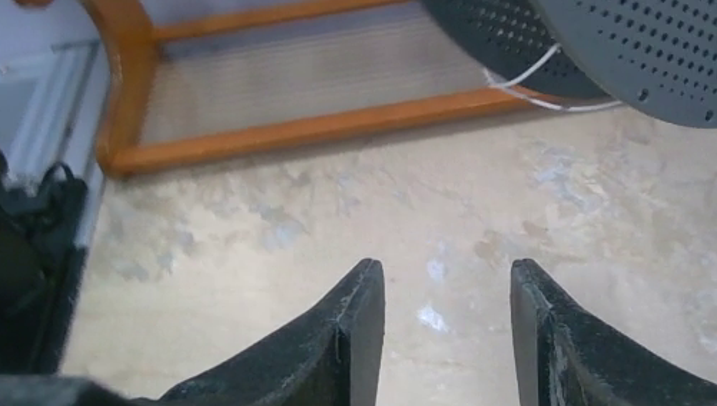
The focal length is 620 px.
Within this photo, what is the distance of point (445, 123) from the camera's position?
508 millimetres

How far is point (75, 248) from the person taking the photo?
504 millimetres

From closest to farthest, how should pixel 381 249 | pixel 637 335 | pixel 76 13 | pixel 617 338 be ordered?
pixel 617 338
pixel 637 335
pixel 381 249
pixel 76 13

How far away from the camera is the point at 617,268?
39.2 cm

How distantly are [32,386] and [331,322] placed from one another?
68 millimetres

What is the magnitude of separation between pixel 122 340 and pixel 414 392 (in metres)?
0.20

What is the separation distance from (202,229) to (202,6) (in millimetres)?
264

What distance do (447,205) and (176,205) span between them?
215mm

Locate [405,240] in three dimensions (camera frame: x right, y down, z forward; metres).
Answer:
(0.035, 0.027, 0.445)

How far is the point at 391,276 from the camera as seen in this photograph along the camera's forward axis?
0.43 metres

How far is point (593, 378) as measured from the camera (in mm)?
74

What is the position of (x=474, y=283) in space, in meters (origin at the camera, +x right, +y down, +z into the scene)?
(0.078, 0.054, 0.410)

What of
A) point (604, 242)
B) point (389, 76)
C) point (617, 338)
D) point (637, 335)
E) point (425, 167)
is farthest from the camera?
point (389, 76)

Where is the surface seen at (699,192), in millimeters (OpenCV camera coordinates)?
(244, -8, 414)

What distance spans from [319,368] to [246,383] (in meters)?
0.01

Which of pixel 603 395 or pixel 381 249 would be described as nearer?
pixel 603 395

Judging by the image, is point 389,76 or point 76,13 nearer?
point 389,76

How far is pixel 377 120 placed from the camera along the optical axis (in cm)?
49.7

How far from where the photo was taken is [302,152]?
1.711ft

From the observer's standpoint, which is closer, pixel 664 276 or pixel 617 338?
pixel 617 338

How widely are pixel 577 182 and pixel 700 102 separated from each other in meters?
0.28

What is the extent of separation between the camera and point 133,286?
0.47 meters

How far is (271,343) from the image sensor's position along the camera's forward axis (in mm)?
96
